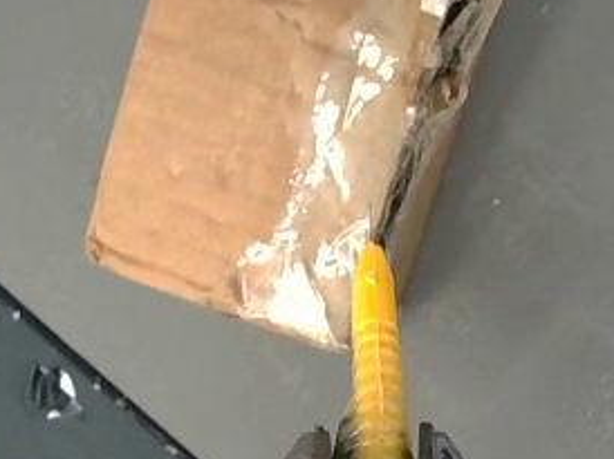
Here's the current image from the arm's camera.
In this image, the depth of the spot at pixel (449, 81) is roughly 21 cm.
Between the spot at pixel (601, 162) and the spot at pixel (346, 75), the more distant from the lens is the spot at pixel (601, 162).
Measured from the camera, the spot at pixel (30, 171) is 31 cm away.
A straight line from the spot at pixel (346, 75) to the spot at pixel (184, 182) would be 5 cm long.
Of the spot at pixel (184, 182) and the spot at pixel (104, 343), the one sitting further away is the spot at pixel (104, 343).
From the viewpoint of this photo, the spot at pixel (420, 182) is 23 cm away.
